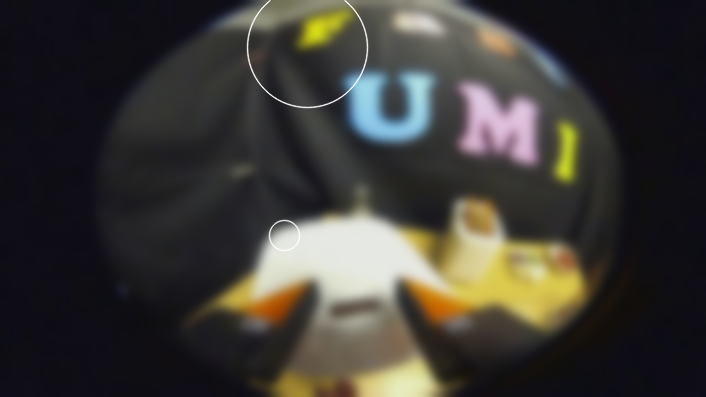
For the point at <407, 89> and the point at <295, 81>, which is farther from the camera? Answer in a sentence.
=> Between the point at <407, 89> and the point at <295, 81>, the object deeper in the scene is the point at <295, 81>.
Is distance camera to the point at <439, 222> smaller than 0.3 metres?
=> Nope
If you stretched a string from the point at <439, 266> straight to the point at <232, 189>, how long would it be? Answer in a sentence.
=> The vector from the point at <439, 266> to the point at <232, 189> has a length of 0.893 metres.
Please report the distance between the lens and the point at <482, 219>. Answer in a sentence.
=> Judging by eye, the point at <482, 219> is 0.329 metres from the camera.
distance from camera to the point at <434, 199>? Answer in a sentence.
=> The point at <434, 199> lies at roughly 0.608 metres from the camera.
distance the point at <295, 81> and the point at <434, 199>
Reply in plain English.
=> Straight-line distance, the point at <295, 81> to the point at <434, 199>: 0.786 metres.
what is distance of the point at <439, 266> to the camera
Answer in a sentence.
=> The distance from the camera to the point at <439, 266> comes out to 0.425 metres.
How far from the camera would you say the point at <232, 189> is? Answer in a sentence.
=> From where the picture was taken, the point at <232, 189> is about 0.685 metres away.
